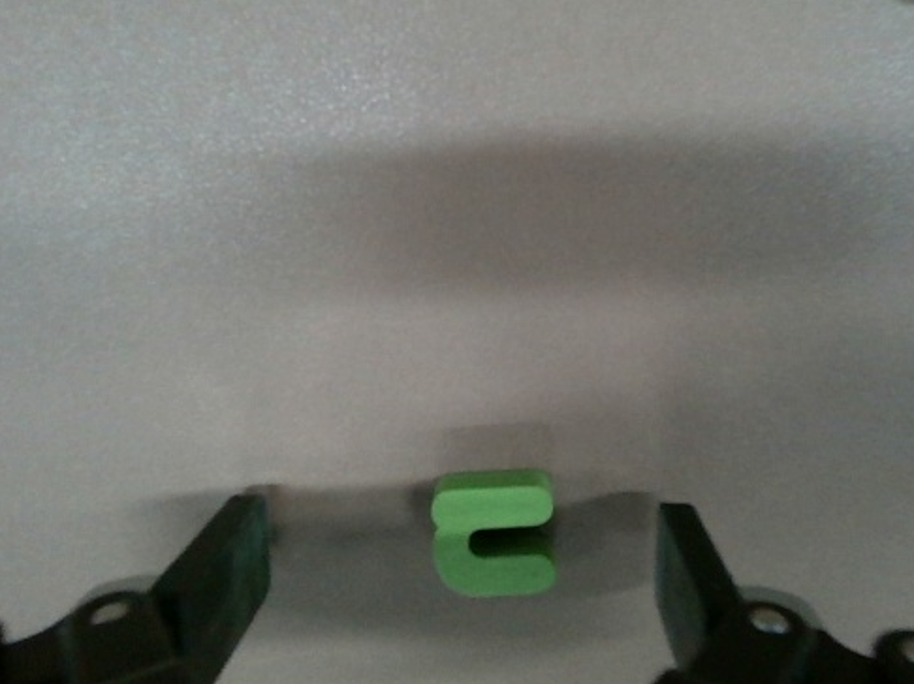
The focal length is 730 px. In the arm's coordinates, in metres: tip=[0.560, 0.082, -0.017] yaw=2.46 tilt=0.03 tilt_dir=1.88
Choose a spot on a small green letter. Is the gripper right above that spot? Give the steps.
Small green letter: at (495, 532)
Going straight down, the gripper lands at: (462, 542)
Gap right in the image: about 0.007 m
Gap up in the image: about 0.008 m
Image right, in the arm's axes = (cos(yaw), sin(yaw)) = (cos(2.46), sin(2.46)) = (-0.777, 0.630)
Image up, in the arm's axes = (-sin(yaw), cos(yaw)) = (-0.630, -0.777)
Move = gap right * image right + gap up * image up = 0.007 * (-0.777, 0.630) + 0.008 * (-0.630, -0.777) = (-0.010, -0.002) m
New position = tip + move = (0.560, 0.082) + (-0.010, -0.002) = (0.550, 0.080) m
Length of the move = sqrt((-0.010)^2 + (-0.002)^2) = 0.010 m
Lined up (within 0.02 m)? 0.010 < 0.02, so yes
